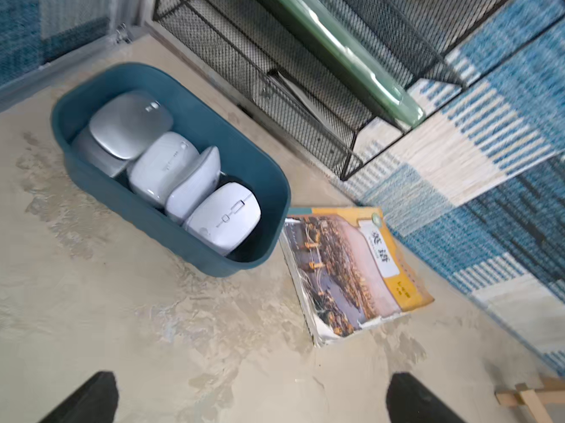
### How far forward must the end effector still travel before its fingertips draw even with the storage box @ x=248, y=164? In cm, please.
31 cm

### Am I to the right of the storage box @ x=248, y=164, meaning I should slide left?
yes

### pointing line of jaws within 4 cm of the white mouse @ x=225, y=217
no

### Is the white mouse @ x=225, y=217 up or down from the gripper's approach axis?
down

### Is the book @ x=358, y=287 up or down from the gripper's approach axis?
down

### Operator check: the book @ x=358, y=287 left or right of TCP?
right

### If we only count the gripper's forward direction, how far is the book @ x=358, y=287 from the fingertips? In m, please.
0.27 m

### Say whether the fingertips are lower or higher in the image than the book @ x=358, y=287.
lower

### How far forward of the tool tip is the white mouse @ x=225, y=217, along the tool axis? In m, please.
0.22 m

